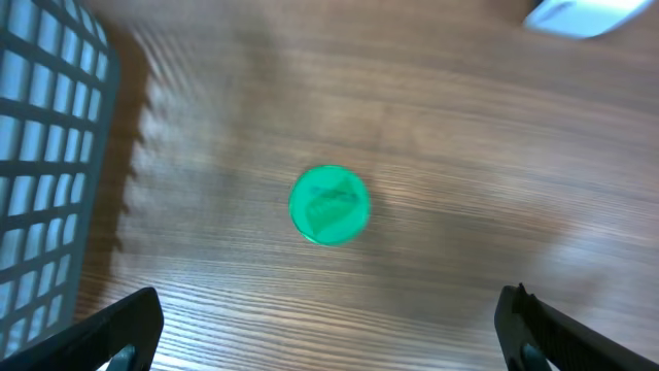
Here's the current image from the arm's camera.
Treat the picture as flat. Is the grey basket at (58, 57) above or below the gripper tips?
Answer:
above
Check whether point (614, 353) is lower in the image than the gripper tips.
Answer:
yes
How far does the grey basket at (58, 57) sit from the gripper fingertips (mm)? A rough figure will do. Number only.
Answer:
258
